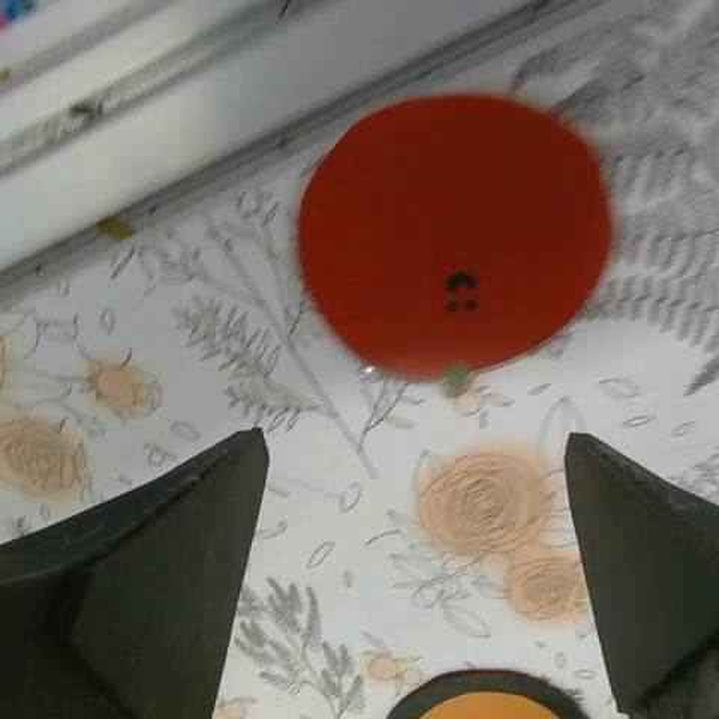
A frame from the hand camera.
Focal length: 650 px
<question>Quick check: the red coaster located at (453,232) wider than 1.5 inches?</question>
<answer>Yes.</answer>
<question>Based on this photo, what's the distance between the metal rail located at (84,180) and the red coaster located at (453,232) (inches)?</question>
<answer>Approximately 4.2 inches.</answer>
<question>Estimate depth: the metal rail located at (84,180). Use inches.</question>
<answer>Approximately 7.2 inches.</answer>
